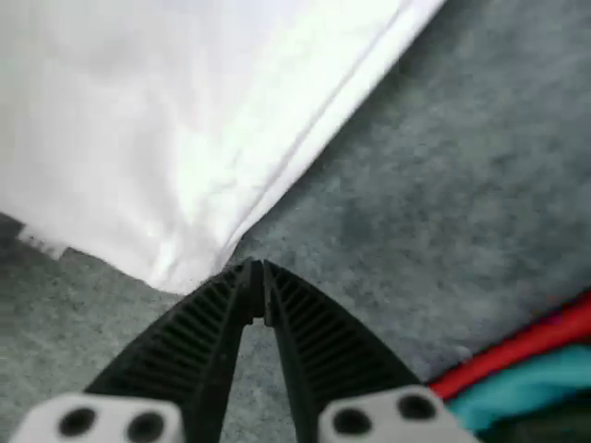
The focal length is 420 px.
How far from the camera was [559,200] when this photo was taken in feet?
0.461

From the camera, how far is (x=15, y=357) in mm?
202

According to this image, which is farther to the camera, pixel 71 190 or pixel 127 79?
pixel 71 190

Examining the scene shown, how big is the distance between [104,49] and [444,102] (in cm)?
10.3

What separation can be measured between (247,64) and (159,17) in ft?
0.092

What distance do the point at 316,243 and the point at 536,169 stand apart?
0.077 meters

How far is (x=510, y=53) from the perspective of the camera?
117mm

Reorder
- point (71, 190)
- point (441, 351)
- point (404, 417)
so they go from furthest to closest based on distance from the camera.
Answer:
point (441, 351) > point (71, 190) > point (404, 417)

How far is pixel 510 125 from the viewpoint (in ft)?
0.422

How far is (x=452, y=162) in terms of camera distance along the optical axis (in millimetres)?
136

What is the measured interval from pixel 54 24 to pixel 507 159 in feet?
0.471

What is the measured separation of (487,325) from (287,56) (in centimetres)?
13.0

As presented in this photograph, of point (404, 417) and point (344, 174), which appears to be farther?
point (344, 174)

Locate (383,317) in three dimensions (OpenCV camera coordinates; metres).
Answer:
(0.038, 0.042, 0.172)

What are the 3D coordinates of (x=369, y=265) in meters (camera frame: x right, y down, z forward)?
(0.030, 0.019, 0.159)

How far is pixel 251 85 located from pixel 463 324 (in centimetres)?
12.5

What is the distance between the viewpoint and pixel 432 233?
0.150 m

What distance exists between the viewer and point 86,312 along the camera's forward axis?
0.183m

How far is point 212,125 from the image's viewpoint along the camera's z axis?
0.136m

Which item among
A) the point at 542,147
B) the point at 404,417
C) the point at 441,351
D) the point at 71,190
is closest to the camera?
the point at 404,417

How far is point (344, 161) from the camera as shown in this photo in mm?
138

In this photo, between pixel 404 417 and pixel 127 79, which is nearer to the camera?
pixel 404 417

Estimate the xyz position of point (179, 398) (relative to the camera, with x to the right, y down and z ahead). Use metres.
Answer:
(-0.021, 0.035, 0.080)
